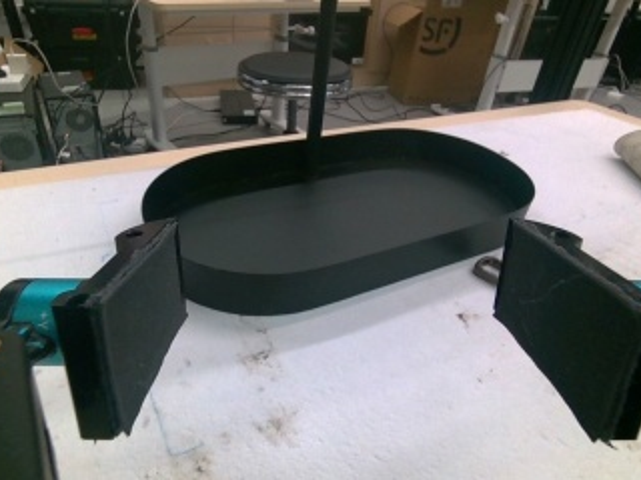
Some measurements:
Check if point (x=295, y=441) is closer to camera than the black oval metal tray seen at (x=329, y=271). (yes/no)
Yes.
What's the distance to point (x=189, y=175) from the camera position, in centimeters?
31.9
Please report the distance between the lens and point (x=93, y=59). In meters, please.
2.297
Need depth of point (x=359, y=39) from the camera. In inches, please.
114.0
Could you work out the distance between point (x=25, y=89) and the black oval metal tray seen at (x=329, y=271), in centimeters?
149.2
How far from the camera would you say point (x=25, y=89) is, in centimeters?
130.3
